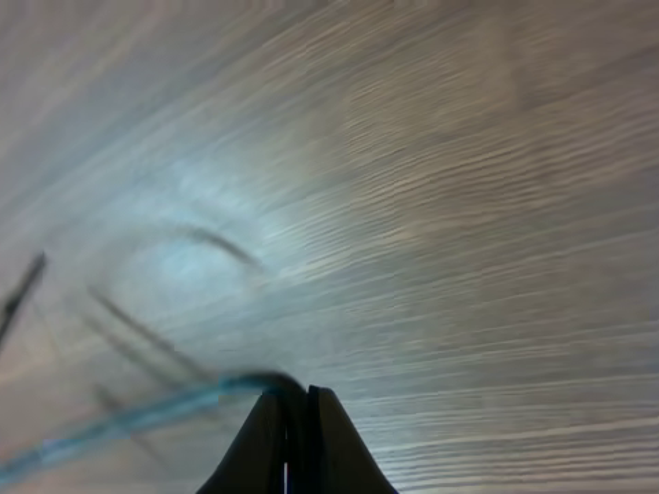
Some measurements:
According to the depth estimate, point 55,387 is 0.413 m from the camera.
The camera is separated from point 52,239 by 0.383 m.
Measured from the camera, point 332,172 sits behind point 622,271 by 0.048 m.
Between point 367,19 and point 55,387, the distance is 0.423 m.
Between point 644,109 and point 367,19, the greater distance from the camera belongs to point 367,19.
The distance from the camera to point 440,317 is 0.262 m.
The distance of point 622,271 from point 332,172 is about 0.160 m.
